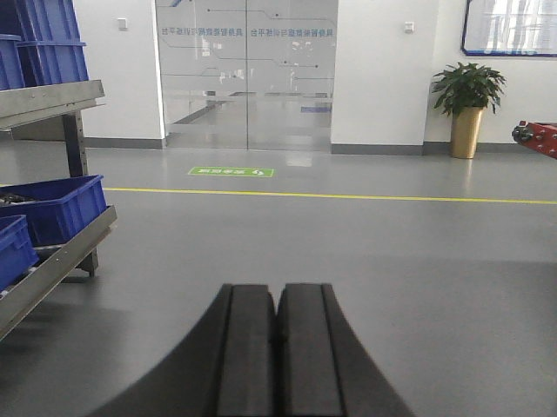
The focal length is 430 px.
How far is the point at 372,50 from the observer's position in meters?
4.20

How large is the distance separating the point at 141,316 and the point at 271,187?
1.79 meters

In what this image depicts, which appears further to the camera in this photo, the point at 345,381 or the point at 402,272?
the point at 402,272

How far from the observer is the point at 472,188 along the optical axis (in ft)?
10.81

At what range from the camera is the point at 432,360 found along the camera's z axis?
144.9cm

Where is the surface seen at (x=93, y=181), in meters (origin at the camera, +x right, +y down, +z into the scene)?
(-0.723, -0.036, 1.781)

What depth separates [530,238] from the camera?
2.42 meters

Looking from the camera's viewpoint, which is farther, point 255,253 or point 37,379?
point 255,253

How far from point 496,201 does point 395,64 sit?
1818 mm

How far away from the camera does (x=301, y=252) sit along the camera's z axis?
222.1cm

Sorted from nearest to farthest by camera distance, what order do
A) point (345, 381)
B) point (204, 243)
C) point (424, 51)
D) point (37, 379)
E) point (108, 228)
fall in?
1. point (345, 381)
2. point (37, 379)
3. point (108, 228)
4. point (204, 243)
5. point (424, 51)

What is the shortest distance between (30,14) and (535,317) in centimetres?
208.8

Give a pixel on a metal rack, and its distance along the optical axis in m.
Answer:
(52, 252), 1.463 m

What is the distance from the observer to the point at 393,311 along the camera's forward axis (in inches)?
67.71

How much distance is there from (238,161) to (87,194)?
245.5 cm

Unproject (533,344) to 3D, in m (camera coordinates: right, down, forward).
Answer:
(0.929, 0.546, 1.531)

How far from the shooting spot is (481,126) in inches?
175.75

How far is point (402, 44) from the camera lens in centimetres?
416.8
